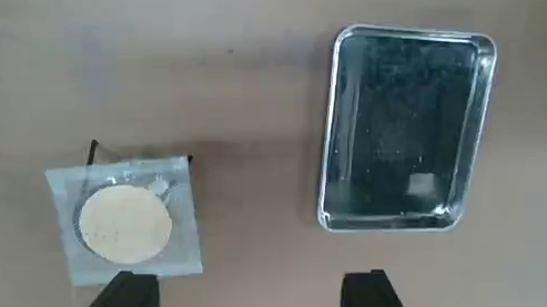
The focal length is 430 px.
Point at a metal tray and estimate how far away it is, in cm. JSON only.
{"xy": [408, 91], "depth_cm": 53.6}
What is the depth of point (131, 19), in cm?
46.6
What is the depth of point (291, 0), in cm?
48.4
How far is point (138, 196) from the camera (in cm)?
39.6
